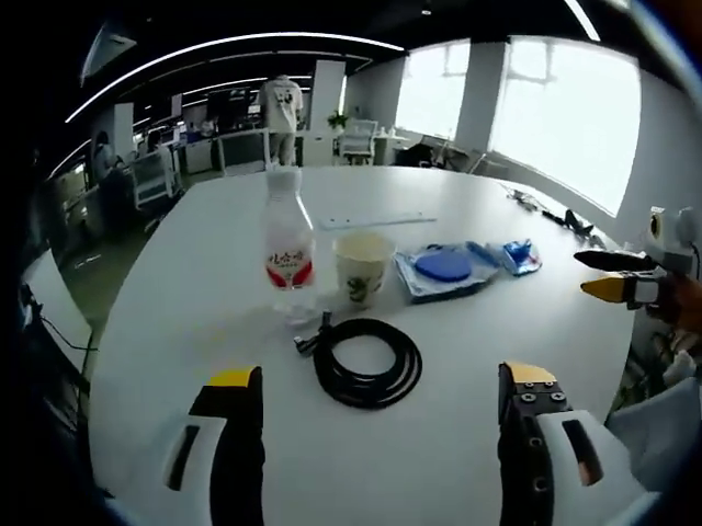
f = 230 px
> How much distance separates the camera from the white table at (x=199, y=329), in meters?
Roughly 0.228 meters.
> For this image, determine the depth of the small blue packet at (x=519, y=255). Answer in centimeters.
Roughly 44.6 centimeters.
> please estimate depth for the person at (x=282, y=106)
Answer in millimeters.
Roughly 1818 millimeters.
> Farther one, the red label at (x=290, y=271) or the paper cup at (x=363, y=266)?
The paper cup.
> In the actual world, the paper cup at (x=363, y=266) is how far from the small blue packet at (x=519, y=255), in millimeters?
Roughly 390 millimeters.
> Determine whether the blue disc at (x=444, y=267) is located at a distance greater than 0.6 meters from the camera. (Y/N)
N.
